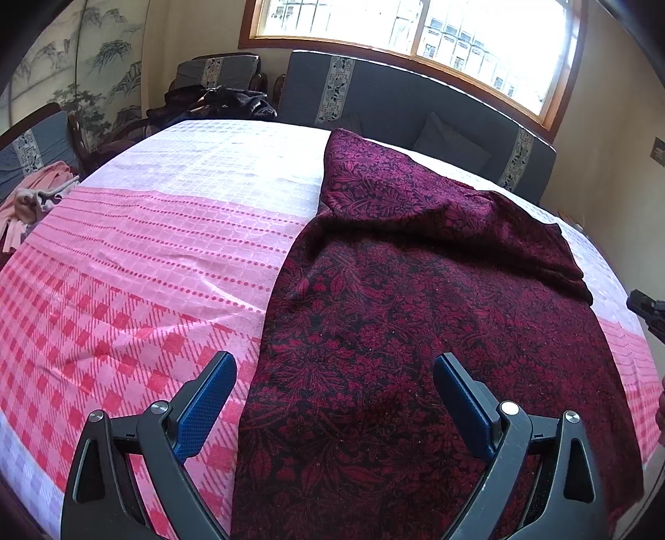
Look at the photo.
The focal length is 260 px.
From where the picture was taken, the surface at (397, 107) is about 990mm away.
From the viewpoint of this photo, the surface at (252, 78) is 984mm away.
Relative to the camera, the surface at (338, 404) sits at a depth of 114mm.
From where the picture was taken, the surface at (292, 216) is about 237mm away.
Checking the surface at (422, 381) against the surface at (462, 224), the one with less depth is the surface at (422, 381).
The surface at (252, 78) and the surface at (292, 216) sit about 1315mm from each other.
